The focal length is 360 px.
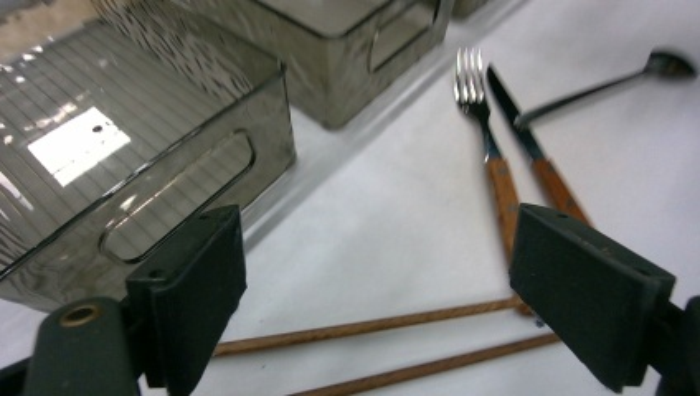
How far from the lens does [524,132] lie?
0.838 ft

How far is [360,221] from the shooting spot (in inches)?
8.72

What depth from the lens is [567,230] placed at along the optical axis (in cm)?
7.9

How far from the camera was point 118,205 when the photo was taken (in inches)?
5.68

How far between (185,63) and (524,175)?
10.04 inches

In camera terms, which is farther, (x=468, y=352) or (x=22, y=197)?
(x=22, y=197)

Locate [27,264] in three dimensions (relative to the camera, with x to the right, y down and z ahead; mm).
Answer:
(-115, 24, 127)

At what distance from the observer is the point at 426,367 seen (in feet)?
0.583

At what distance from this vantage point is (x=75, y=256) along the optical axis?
0.141 m

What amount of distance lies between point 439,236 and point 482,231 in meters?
0.027

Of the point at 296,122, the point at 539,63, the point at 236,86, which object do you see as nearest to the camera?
the point at 236,86

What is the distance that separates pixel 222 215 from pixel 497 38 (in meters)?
0.320

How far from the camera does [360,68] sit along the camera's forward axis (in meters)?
0.229

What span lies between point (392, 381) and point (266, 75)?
0.570 ft

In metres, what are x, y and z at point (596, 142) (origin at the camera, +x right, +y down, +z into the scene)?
(0.179, -0.040, 0.257)

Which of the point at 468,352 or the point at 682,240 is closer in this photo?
the point at 468,352

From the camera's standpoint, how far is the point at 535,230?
87 mm

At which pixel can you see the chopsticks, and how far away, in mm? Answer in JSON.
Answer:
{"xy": [372, 324], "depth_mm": 185}
